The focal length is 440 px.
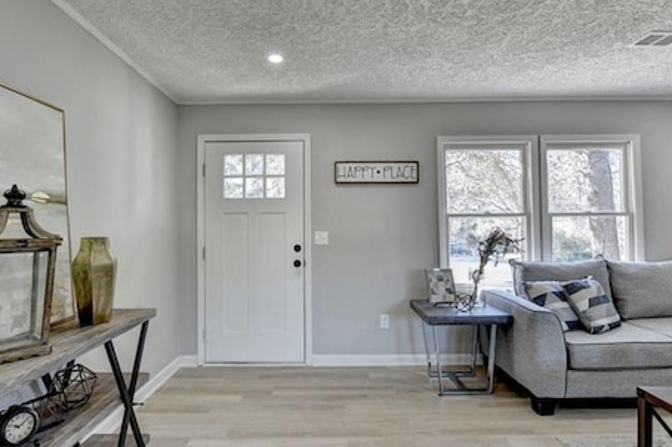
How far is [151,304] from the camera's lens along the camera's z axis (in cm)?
323

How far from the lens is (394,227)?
12.9 ft

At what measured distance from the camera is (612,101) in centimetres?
394

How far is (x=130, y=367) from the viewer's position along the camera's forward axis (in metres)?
2.78

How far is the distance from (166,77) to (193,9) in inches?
45.2

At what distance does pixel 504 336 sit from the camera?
3329 millimetres

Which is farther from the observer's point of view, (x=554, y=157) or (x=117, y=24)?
(x=554, y=157)

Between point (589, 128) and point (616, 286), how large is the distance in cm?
140

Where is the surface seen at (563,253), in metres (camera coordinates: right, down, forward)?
(1.99, 0.27, 3.93)

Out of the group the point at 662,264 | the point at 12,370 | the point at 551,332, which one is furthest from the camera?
the point at 662,264

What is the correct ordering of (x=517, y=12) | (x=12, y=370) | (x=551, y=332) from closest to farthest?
(x=12, y=370)
(x=517, y=12)
(x=551, y=332)

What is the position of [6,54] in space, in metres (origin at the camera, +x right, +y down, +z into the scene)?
(-1.36, -0.70, 1.78)

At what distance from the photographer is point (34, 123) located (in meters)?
1.88

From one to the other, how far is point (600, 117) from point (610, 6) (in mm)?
1902

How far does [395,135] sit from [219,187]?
163 centimetres

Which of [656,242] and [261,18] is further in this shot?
[656,242]

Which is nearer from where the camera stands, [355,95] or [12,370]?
[12,370]

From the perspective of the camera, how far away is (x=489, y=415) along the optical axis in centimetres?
286

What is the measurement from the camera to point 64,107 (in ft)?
7.07

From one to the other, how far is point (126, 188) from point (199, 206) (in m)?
1.06

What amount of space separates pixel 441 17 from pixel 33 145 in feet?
6.78

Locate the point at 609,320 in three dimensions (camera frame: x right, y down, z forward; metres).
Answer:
(1.86, 0.66, 3.06)

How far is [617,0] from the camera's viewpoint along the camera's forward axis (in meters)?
2.23
